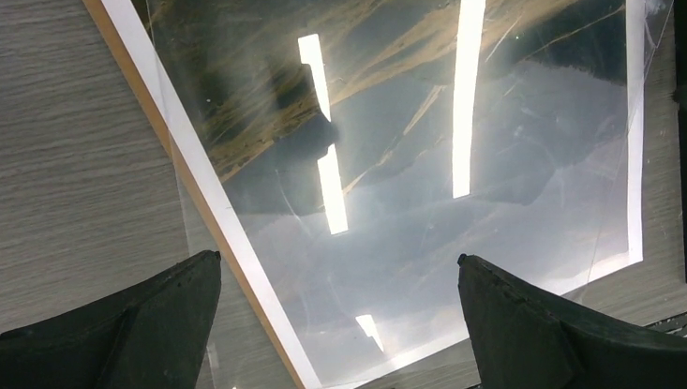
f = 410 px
- From the viewpoint of this shot, is the surface at (x=645, y=248) under 30 inches away?
- yes
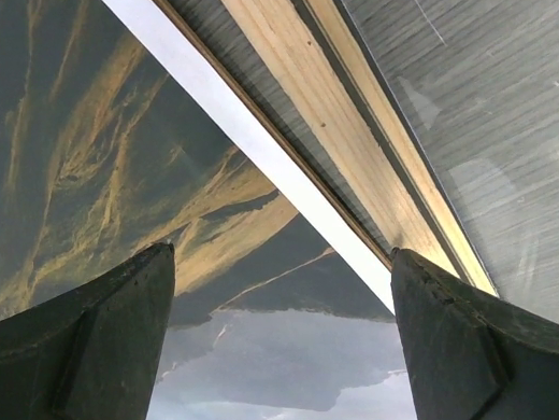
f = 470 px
- From the viewpoint of this shot, is the surface at (x=89, y=261) under 10 inches away?
- yes
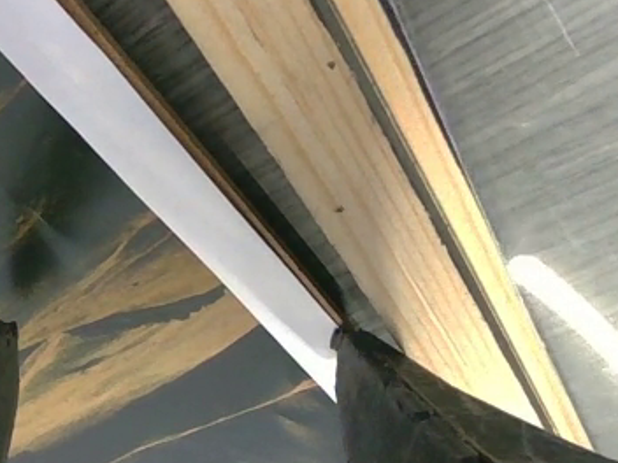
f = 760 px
- From the viewpoint of this shot, is the surface at (x=469, y=160) under 2.6 inches away?
- no
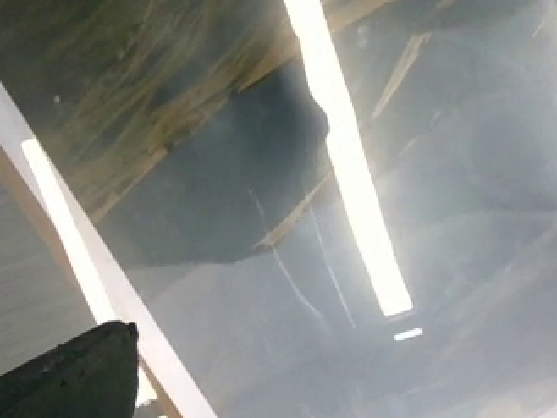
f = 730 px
- From the viewpoint of this shot, is the surface at (x=88, y=291) under 20 inches away?
- yes
